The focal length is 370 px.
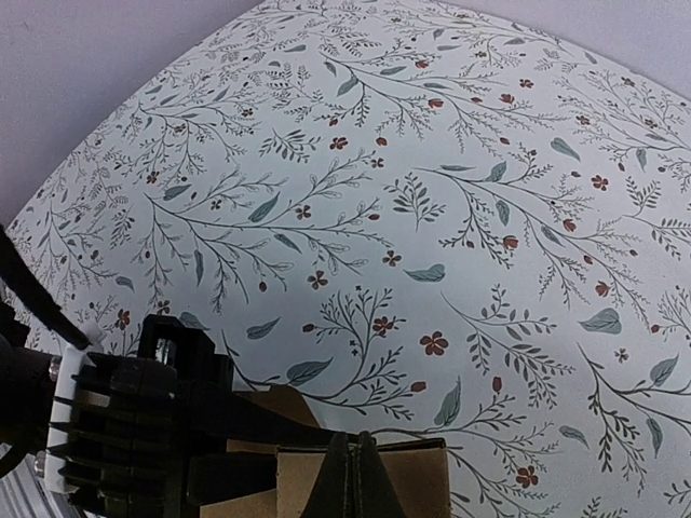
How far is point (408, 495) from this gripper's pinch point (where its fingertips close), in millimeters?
34

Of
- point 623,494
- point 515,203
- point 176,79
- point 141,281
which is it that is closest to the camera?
point 623,494

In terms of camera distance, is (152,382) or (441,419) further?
(441,419)

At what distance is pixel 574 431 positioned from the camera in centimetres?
17.9

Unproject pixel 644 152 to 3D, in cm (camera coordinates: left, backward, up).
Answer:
(-28.6, -26.4, 10.0)

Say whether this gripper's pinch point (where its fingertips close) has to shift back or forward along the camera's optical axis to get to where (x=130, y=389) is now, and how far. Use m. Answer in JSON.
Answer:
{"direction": "back", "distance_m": 0.035}

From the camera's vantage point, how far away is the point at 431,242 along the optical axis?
261 mm

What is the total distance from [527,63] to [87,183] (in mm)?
555

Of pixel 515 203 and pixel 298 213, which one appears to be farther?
pixel 298 213

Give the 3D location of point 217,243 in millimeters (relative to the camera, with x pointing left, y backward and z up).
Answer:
(108, -295, 11)

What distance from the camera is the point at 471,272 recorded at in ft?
0.80

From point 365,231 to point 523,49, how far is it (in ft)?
1.04

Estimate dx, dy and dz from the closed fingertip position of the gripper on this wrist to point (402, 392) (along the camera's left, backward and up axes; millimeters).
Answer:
(-33, -121, -31)

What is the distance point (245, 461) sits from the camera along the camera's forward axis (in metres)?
0.12

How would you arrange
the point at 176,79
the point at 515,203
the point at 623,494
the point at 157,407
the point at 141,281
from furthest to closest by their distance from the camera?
the point at 176,79 → the point at 141,281 → the point at 515,203 → the point at 623,494 → the point at 157,407

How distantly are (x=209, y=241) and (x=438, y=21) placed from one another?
0.41 metres

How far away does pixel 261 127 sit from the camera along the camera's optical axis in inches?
14.12

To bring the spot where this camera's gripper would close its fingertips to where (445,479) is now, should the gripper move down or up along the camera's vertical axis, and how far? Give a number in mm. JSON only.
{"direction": "down", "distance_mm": 21}

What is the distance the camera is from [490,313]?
228mm

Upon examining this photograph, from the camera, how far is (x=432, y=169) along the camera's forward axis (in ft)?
0.96

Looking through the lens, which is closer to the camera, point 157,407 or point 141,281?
point 157,407

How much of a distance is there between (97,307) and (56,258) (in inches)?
4.73

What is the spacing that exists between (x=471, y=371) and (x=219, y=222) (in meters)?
0.23

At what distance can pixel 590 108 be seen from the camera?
300 mm

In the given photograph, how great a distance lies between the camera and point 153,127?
0.41 m

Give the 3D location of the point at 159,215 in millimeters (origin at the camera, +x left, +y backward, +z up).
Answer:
(184, -327, 41)

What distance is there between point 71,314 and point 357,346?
11.23 inches
